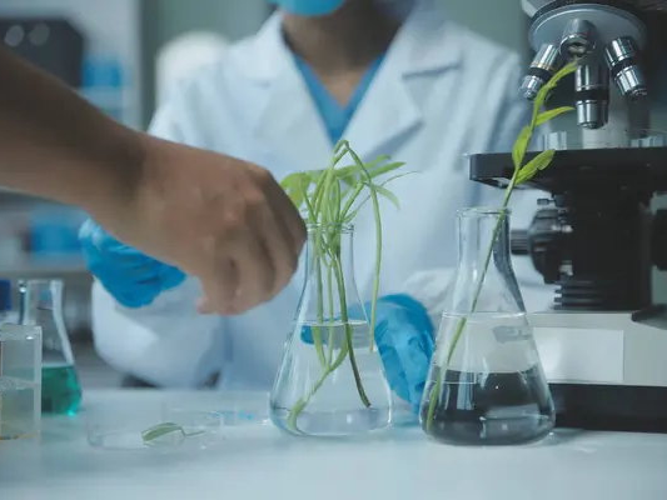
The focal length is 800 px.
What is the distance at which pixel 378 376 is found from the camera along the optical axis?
0.68 meters

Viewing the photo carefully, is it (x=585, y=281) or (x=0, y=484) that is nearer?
(x=0, y=484)

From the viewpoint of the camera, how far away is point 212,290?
619 millimetres

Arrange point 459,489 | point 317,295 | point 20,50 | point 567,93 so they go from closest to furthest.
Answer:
point 459,489, point 317,295, point 567,93, point 20,50

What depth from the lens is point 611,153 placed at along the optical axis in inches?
26.6

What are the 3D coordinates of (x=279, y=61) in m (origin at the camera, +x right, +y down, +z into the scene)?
(-0.09, -0.32, 1.39)

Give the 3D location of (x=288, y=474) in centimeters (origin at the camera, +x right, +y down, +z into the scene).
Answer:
(-3, 16, 57)

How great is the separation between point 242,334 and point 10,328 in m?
0.60

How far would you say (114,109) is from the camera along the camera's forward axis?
2149 mm

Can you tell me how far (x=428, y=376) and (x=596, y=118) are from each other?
0.91 ft

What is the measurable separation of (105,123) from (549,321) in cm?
41

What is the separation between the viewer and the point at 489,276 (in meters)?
0.67

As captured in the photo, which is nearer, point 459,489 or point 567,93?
point 459,489

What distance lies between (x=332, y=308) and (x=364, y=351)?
1.8 inches

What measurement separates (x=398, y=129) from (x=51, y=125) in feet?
2.84

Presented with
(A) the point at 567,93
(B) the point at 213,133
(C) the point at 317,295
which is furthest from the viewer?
(B) the point at 213,133

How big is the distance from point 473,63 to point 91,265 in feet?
2.64

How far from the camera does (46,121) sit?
1.65ft

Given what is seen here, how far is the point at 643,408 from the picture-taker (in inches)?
26.8

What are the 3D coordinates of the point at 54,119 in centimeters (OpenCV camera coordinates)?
(-18, -8, 51)

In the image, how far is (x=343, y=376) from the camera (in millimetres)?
667

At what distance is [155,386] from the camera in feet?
3.95
